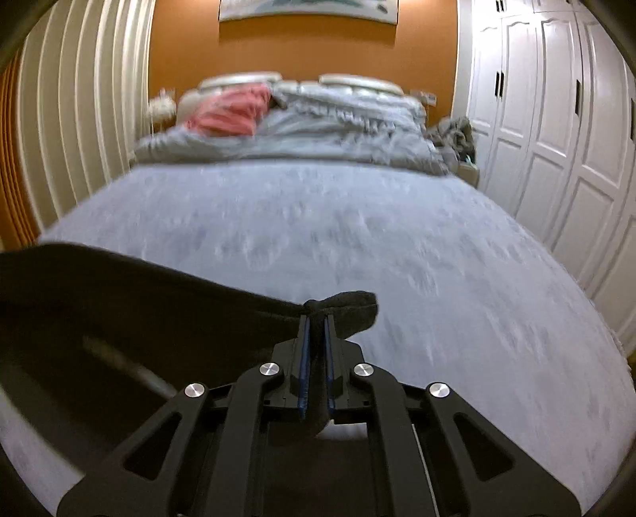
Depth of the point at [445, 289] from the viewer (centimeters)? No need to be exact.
36 centimeters.

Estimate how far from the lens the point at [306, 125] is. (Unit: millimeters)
1106 millimeters.

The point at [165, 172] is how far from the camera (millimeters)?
859 millimeters.

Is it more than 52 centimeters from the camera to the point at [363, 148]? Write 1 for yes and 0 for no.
1

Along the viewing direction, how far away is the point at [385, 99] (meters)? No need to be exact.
1.22 meters.

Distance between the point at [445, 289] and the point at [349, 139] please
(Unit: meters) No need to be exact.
0.99 meters.

